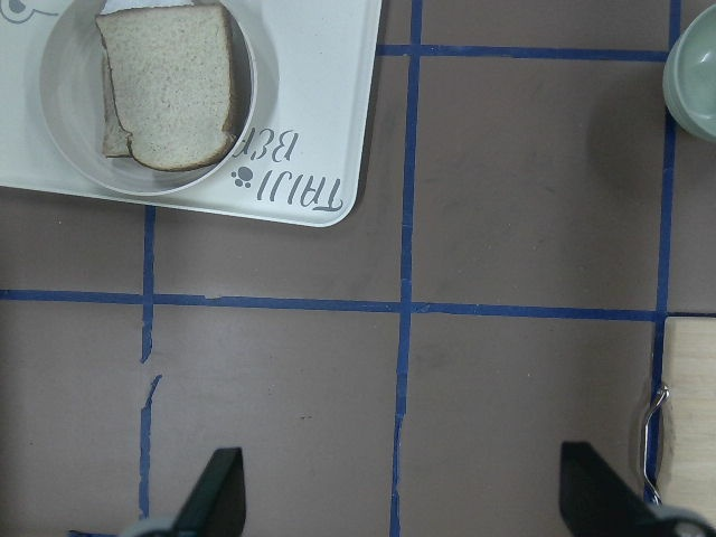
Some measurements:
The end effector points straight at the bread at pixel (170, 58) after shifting 179 mm left and 207 mm up.
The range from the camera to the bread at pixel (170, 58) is 455 mm.
